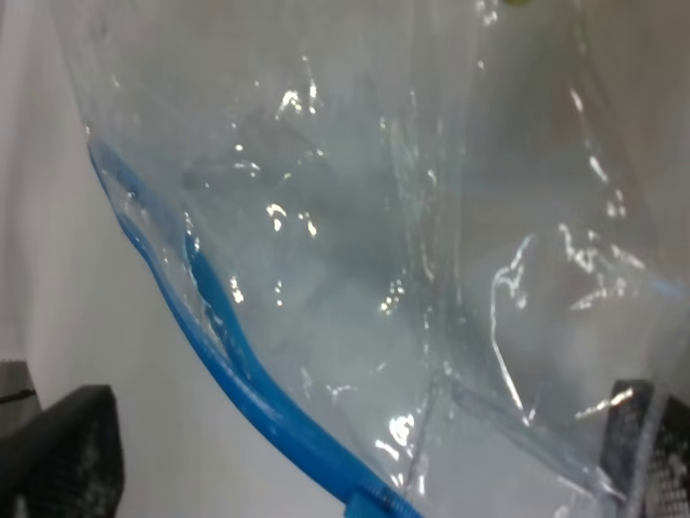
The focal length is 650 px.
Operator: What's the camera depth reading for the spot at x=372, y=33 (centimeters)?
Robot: approx. 18.1 centimeters
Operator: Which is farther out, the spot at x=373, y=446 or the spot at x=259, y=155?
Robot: the spot at x=259, y=155
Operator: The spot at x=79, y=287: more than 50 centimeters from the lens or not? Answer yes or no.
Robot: no
